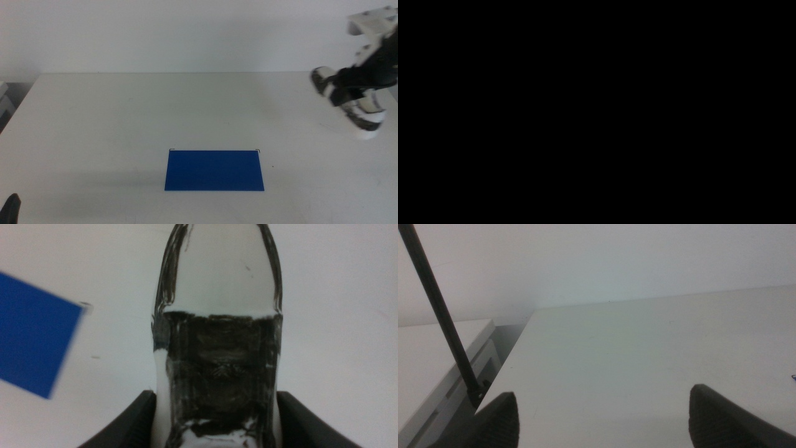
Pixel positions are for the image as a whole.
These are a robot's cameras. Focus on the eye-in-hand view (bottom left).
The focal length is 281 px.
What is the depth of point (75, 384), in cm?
28.1
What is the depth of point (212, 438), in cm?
9.3
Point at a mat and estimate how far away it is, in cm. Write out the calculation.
Pixel: (31, 342)
Opposite edges: (6, 380), (42, 291)
Size in pixels = sqrt((42 - 6)^2 + (380 - 291)^2) = 96 px
True size ≈ 9.6 cm
Distance = focal length * true size / size in pixels = 281 * 9.6 / 96 = 28.1 cm
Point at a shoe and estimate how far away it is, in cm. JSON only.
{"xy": [217, 349], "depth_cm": 9.7}
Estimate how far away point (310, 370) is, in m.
0.287
